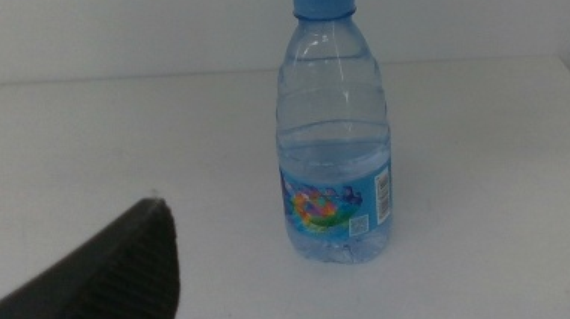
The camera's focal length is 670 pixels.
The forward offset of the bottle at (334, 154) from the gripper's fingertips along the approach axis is 0.23 m.
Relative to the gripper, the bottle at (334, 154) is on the left.
